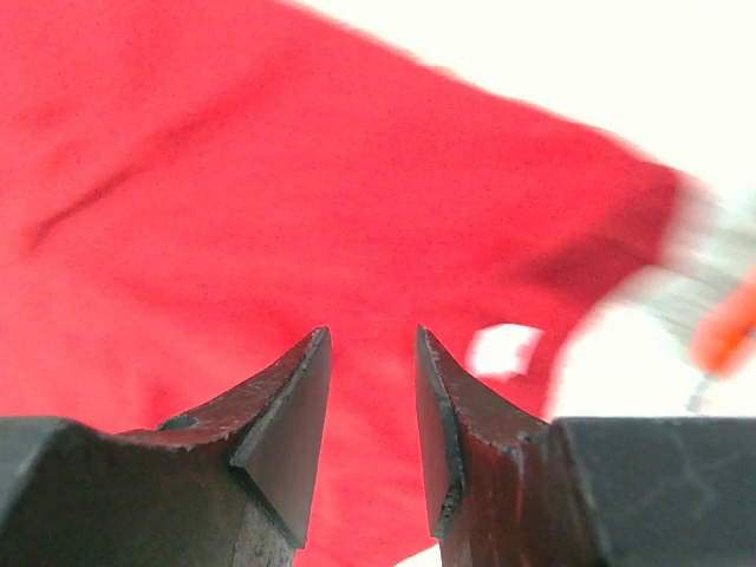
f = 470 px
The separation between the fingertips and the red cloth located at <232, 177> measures 12.8 centimetres.
